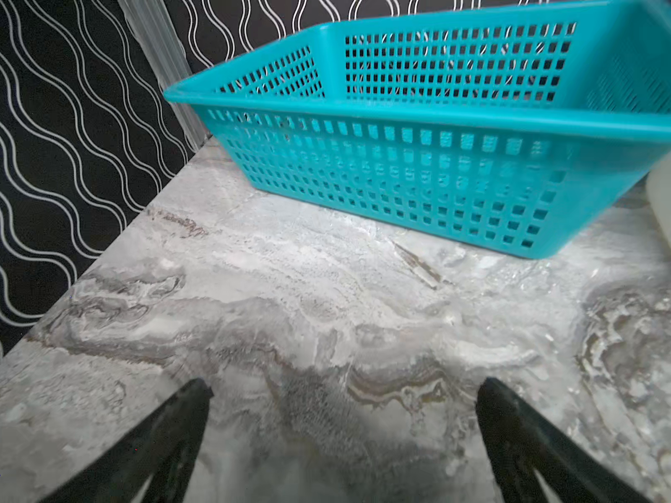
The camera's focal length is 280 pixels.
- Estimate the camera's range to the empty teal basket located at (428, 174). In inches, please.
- approximately 6.9 inches
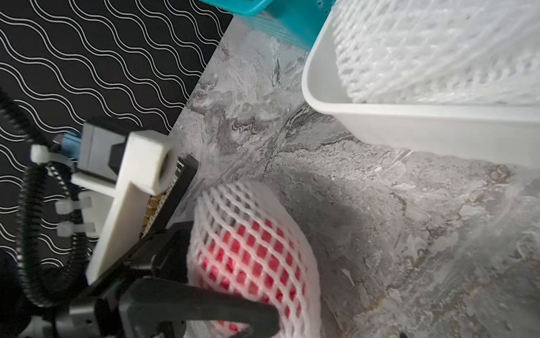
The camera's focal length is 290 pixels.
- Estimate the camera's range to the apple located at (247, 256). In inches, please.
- approximately 6.1 inches
